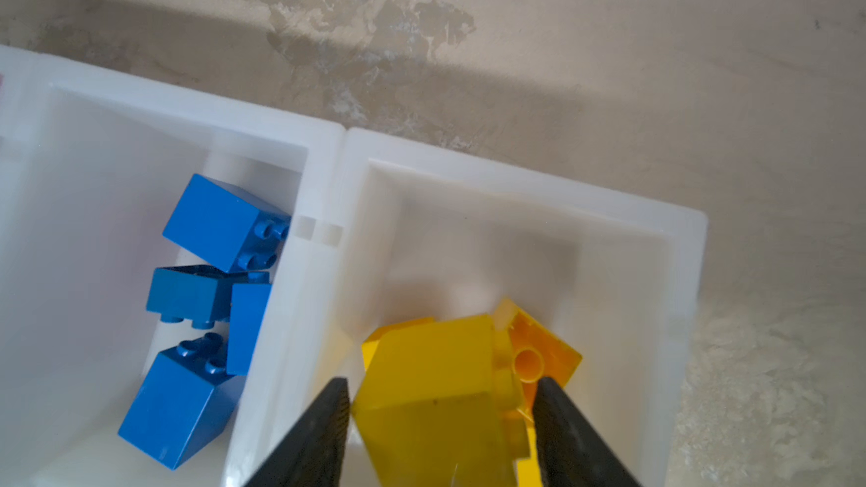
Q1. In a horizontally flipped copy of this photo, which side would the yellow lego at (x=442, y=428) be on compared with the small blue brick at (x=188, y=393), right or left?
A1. left

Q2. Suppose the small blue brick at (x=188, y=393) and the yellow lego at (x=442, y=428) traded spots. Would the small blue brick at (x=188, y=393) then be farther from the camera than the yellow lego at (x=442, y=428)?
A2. no

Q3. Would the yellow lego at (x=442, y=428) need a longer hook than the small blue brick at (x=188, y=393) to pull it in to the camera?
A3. no

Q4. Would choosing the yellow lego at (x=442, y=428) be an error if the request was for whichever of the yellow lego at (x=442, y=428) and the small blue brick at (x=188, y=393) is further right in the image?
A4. no

